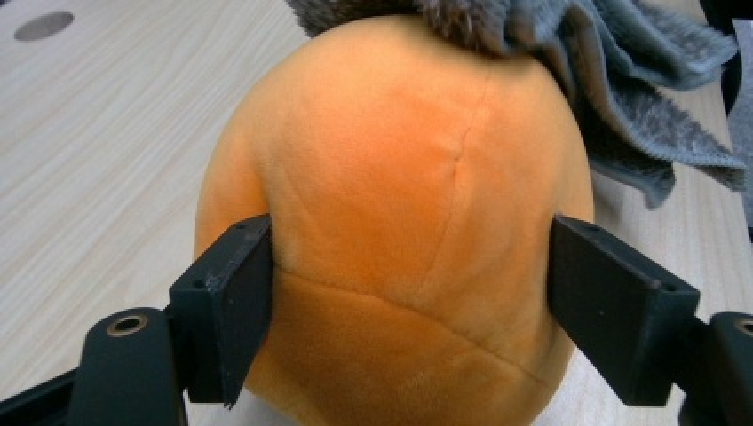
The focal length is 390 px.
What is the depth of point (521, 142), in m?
0.083
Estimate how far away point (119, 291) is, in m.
0.177
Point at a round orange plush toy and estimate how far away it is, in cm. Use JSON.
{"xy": [400, 146], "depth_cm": 7.8}
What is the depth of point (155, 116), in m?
0.250
